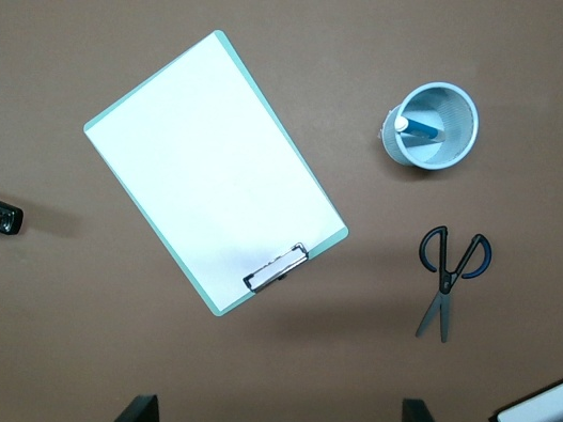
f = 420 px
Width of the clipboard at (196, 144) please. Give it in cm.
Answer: My estimate is 22.1 centimeters.
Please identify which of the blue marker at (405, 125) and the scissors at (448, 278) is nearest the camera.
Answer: I'd say the blue marker.
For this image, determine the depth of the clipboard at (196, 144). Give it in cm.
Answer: Estimated at 54.0 centimeters.
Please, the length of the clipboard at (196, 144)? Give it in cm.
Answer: 31.0 centimeters end to end.
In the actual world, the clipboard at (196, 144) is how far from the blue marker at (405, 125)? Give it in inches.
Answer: About 10.8 inches apart.
